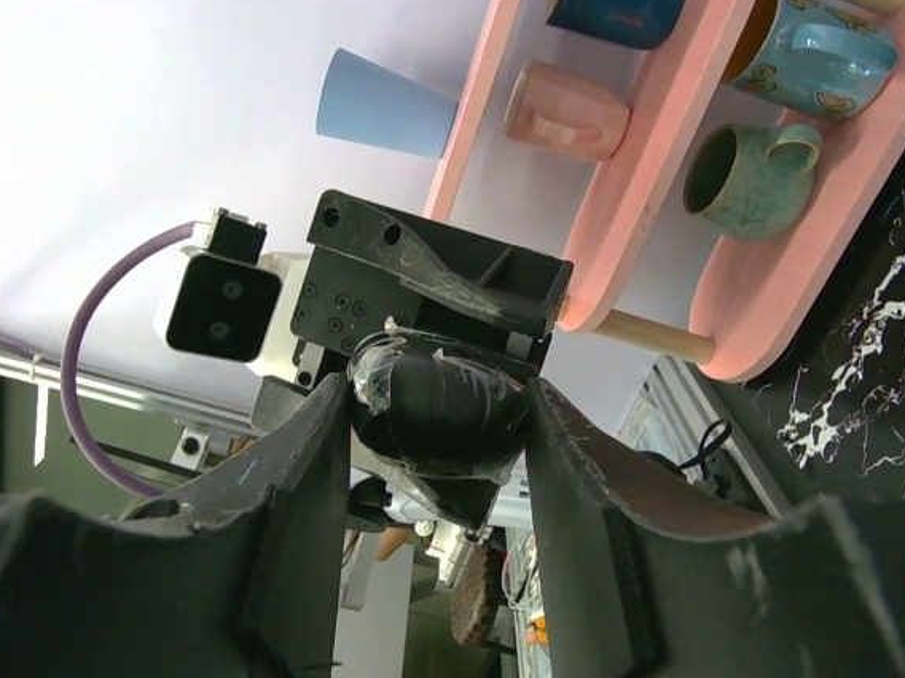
Would the teal mug at pixel (x=749, y=183) make it through a 5 centimetres-wide passage? Reply YES or NO.
NO
